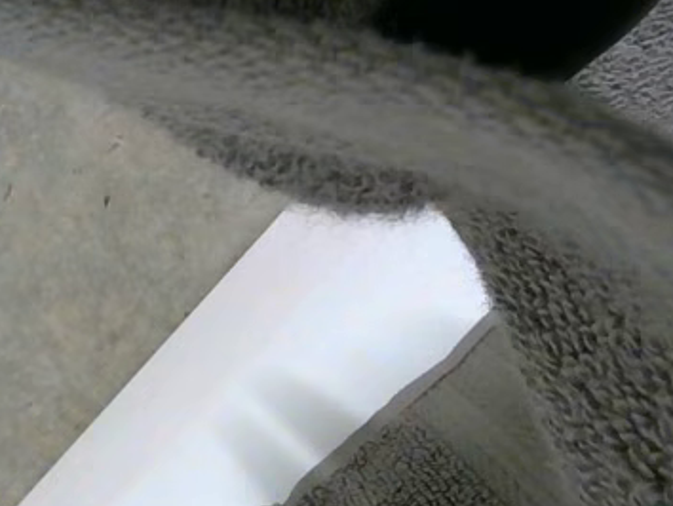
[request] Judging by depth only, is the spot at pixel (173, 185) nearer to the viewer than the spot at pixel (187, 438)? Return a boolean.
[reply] False
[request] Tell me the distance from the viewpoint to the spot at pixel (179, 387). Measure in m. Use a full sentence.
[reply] In this image, the depth of the spot at pixel (179, 387) is roughly 0.432 meters.
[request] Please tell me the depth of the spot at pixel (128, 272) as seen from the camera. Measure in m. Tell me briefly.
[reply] The depth at the spot at pixel (128, 272) is 0.521 meters.
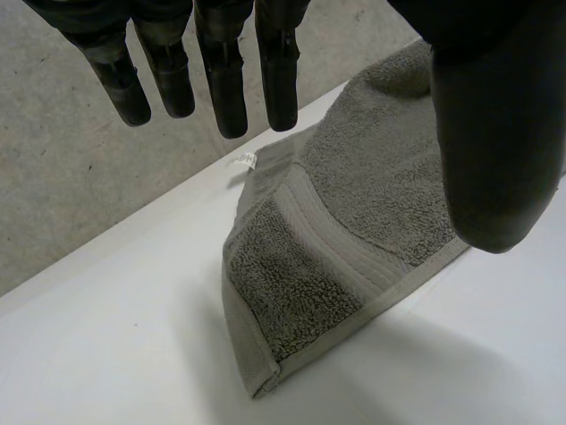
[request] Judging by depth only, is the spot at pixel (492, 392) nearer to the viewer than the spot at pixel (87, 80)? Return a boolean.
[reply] True
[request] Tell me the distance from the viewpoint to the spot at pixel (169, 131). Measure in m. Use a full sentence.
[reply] In this image, the depth of the spot at pixel (169, 131) is roughly 0.615 meters.
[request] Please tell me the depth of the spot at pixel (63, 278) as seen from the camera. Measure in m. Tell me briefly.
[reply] The depth at the spot at pixel (63, 278) is 0.461 meters.
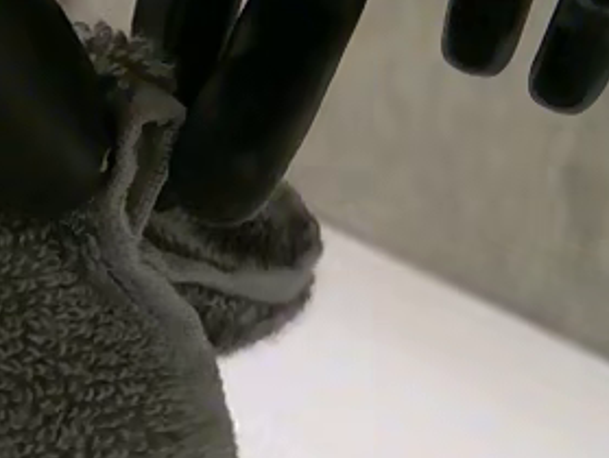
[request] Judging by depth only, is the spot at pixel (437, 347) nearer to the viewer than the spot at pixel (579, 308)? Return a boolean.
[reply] True
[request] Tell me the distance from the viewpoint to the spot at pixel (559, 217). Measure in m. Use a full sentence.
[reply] In this image, the depth of the spot at pixel (559, 217) is roughly 0.647 meters.
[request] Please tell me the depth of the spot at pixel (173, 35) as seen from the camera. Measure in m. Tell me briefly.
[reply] The depth at the spot at pixel (173, 35) is 0.129 meters.
